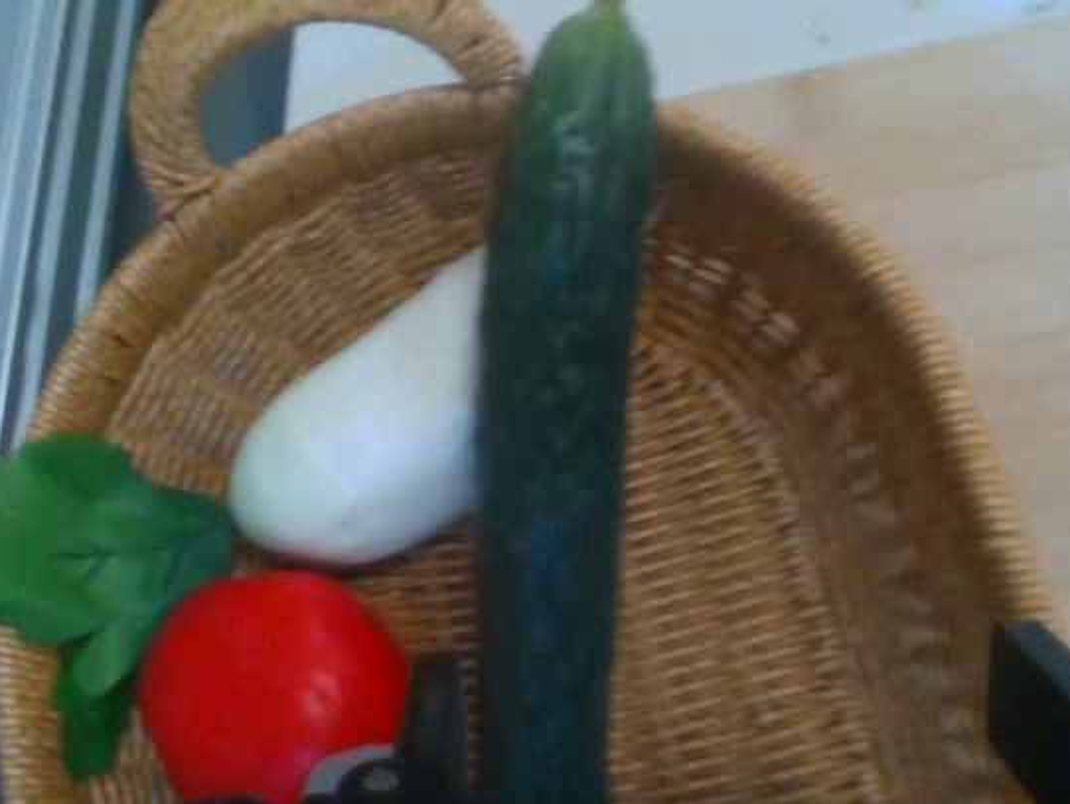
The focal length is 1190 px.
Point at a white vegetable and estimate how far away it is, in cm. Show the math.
Pixel: (372, 437)
Edges: (335, 353), (460, 516)
Size in pixels = √((460 - 335)² + (516 - 353)²) = 205 px
True size ≈ 5.7 cm
Depth = focal length × true size / size in pixels = 1190 × 5.7 / 205 = 33.1 cm
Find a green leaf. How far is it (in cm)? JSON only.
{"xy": [48, 544], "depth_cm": 31.9}
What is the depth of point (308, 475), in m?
0.316
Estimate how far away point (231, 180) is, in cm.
32.8
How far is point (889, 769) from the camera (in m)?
0.313
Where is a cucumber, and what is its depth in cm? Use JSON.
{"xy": [559, 455], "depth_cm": 26.6}
